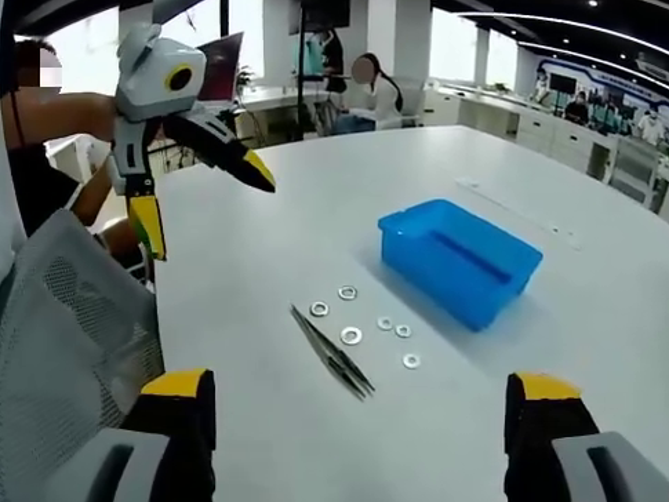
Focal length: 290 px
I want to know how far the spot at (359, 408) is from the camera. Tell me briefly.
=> Depth: 205 mm.
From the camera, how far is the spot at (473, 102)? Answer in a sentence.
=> I'd estimate 2684 mm.
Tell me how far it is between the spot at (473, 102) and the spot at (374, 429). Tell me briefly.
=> ~3417 mm
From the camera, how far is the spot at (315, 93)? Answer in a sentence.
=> I'd say 2093 mm.
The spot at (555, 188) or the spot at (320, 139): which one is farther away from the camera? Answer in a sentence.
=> My answer is the spot at (320, 139).
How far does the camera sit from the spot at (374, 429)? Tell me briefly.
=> Around 189 mm.
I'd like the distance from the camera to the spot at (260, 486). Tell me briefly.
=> Estimated at 151 mm.
